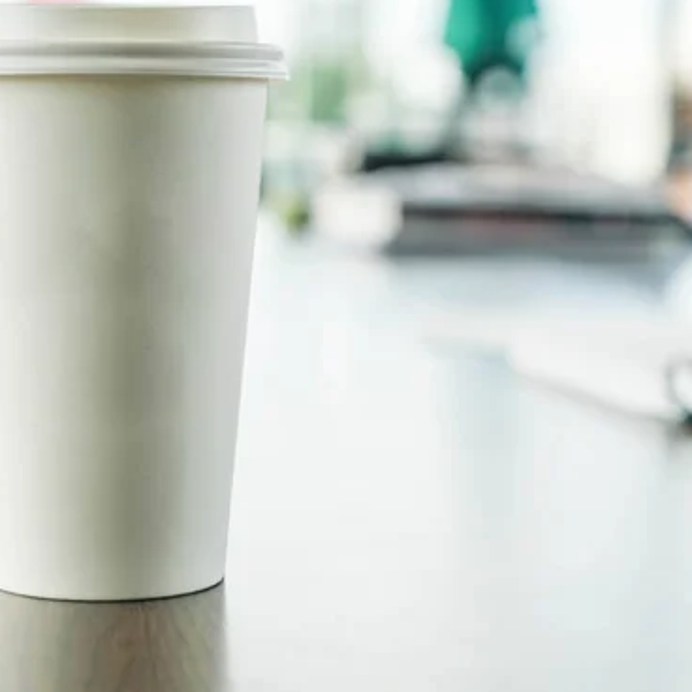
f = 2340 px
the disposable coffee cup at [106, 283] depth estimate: 23.8 inches
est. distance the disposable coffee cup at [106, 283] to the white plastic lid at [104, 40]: 2.5 inches
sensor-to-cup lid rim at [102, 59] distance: 23.0 inches
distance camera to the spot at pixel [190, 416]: 24.5 inches
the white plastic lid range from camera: 22.9 inches
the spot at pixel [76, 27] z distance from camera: 22.9 inches
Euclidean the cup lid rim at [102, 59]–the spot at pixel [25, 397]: 3.6 inches
